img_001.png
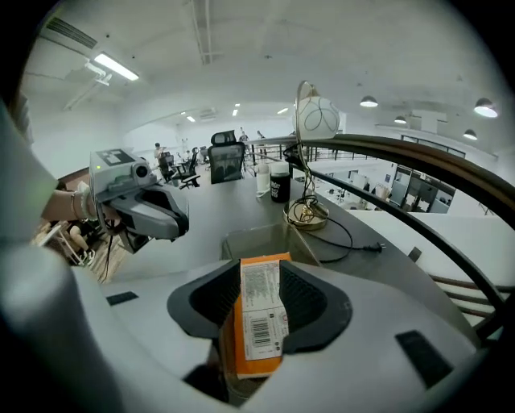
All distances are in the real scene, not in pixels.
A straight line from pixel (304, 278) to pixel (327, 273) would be 2 cm long.
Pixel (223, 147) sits 133 cm from the camera.
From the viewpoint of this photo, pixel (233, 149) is 130 cm away.
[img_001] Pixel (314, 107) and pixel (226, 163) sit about 126 cm from each other.
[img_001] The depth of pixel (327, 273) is 8 cm.
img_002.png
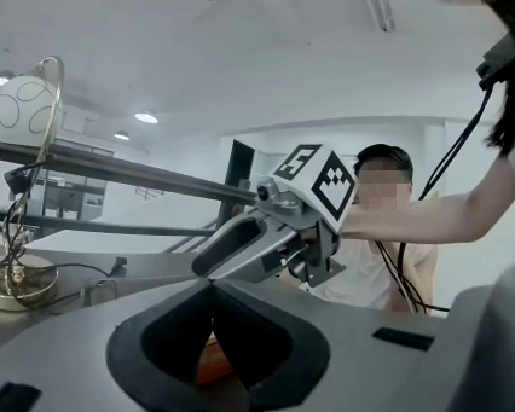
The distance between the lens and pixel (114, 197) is 427 cm.
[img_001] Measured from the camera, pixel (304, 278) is 7 cm away.
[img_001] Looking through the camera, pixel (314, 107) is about 23 cm away.
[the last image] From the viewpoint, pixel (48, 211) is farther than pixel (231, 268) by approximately 311 cm.
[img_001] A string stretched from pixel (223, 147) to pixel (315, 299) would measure 153 cm.
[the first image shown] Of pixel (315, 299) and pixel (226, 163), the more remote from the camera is pixel (226, 163).
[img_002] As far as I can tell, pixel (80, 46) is 162 cm from the camera.
